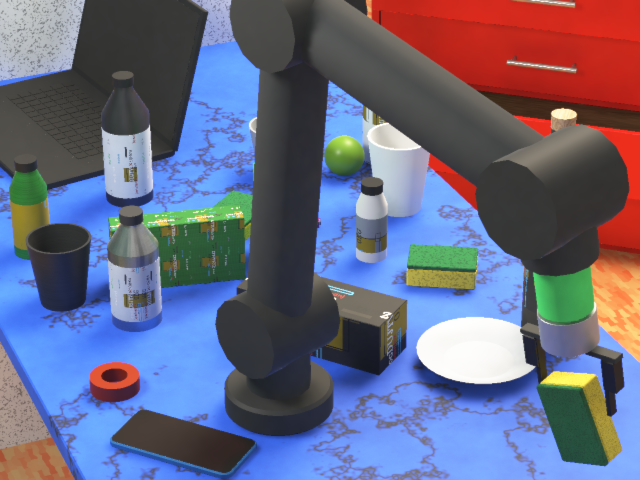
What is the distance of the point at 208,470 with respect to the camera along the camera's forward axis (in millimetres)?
2187

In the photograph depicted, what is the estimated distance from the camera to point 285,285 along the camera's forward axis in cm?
218.3

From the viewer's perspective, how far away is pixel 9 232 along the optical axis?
2.70 meters

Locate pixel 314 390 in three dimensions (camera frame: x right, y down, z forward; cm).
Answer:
(-0.6, 17.7, 228.0)

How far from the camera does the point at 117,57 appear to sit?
303.8cm

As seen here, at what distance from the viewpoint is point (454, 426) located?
2.27m

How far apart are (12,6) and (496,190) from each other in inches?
59.04

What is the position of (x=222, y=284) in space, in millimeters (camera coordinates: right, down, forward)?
(-129, 59, 2569)

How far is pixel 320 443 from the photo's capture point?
7.368ft

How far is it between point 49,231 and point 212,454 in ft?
1.52

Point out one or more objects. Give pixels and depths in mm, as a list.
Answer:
- bottle [126, 145]: 2715 mm
- ball [344, 155]: 2809 mm

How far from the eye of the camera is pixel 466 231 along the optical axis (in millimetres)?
2695

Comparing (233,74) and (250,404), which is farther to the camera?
(233,74)

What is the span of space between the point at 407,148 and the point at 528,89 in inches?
50.30

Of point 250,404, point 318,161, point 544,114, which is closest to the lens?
point 318,161

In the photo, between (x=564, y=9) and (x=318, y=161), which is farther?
(x=564, y=9)

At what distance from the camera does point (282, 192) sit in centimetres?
211.6

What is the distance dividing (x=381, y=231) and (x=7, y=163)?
61.2 cm
